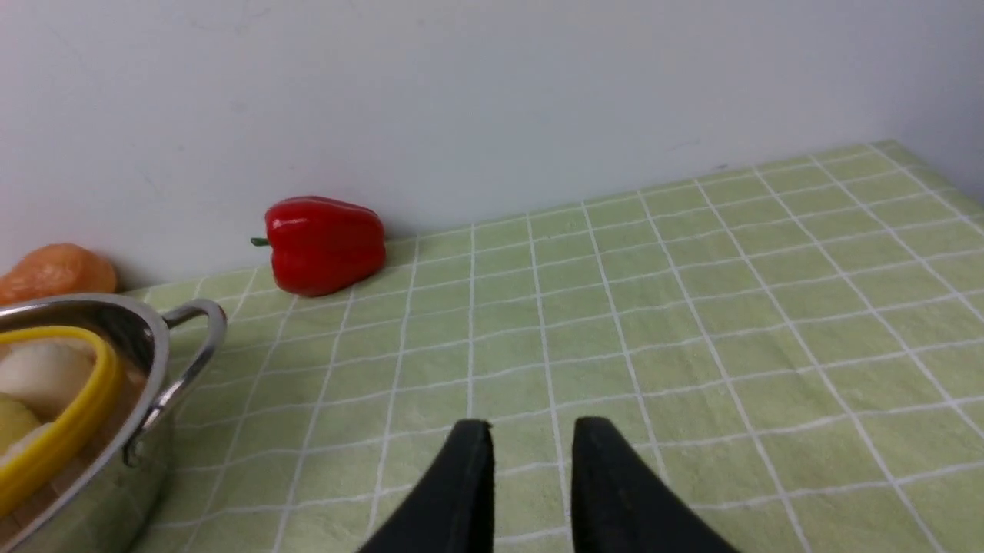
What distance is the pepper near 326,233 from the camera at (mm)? The pepper near 326,233 sits about 524mm away.
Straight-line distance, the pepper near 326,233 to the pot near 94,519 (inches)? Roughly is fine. Estimated: 10in.
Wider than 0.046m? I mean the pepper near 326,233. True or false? True.
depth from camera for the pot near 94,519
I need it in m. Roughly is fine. Estimated at 0.32m.
